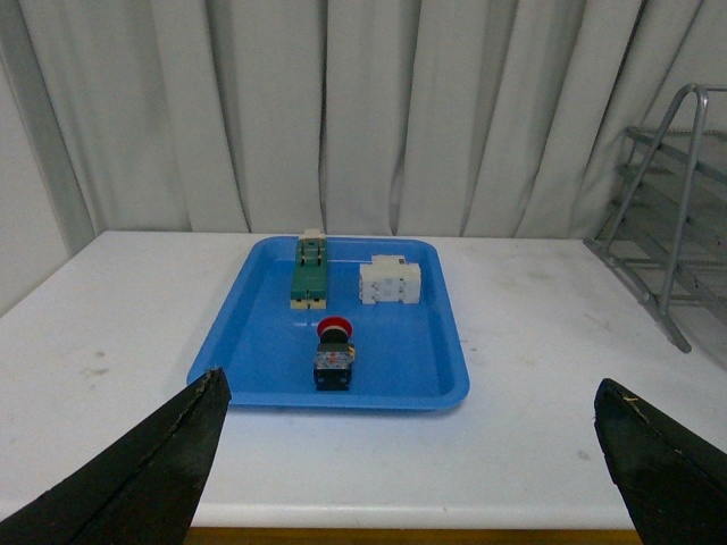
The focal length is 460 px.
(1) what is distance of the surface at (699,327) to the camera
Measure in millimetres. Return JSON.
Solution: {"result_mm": 552}
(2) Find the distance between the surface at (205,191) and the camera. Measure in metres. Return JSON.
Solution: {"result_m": 0.71}
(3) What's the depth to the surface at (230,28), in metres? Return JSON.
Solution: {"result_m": 0.58}
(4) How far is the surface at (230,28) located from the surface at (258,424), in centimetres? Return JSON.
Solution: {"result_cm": 49}
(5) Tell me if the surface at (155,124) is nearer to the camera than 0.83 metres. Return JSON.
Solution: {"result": true}
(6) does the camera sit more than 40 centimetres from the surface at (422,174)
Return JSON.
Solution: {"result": true}
